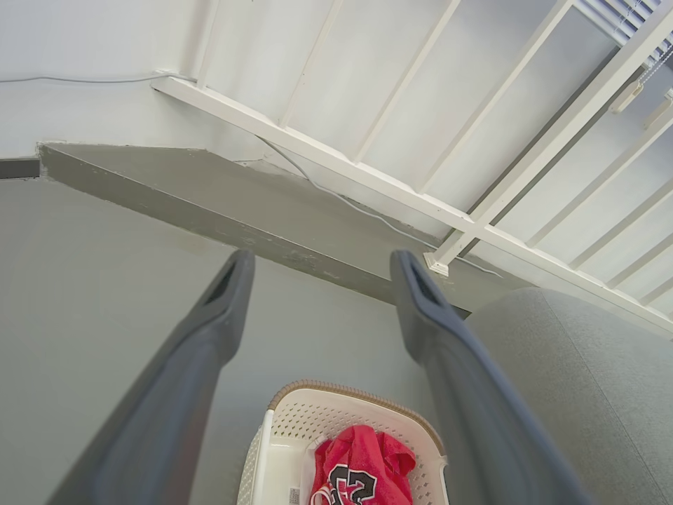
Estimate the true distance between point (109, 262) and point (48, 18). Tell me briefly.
~40.9 centimetres
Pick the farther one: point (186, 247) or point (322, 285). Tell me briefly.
The farther one is point (322, 285).
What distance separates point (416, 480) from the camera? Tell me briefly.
Estimated at 52.0 centimetres.
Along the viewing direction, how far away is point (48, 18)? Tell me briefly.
46.5 centimetres or so.
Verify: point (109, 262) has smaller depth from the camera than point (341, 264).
yes
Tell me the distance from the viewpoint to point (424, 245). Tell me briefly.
113.1 centimetres, roughly.
